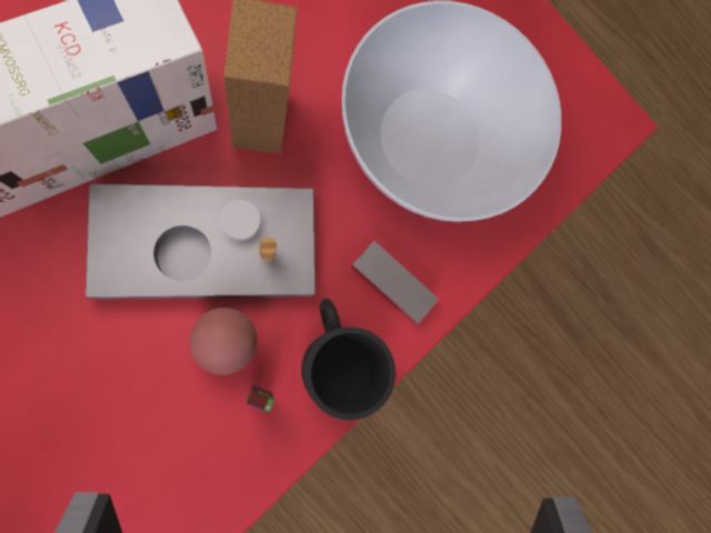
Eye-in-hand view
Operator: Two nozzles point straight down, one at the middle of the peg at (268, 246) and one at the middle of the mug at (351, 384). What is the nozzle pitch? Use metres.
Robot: Around 0.124 m.
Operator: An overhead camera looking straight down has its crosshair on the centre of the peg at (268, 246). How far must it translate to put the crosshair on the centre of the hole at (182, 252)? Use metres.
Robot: Around 0.073 m.
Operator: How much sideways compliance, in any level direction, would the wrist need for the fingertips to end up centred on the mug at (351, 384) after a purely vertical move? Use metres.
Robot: Around 0.063 m.
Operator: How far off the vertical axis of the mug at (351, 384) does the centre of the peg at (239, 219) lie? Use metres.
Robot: Around 0.160 m.
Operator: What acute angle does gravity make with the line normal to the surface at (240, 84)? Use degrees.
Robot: Around 89°.
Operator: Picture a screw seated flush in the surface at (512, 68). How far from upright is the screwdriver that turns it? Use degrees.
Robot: Around 62°.
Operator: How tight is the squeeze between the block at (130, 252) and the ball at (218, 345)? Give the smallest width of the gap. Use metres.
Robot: Around 0.011 m.
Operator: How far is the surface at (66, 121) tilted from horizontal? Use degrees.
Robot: Around 90°.
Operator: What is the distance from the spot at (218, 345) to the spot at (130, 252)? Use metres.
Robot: Around 0.115 m.
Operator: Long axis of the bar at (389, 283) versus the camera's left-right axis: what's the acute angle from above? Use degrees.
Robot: Around 41°.
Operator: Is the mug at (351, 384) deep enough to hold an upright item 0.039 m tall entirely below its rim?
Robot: Yep.
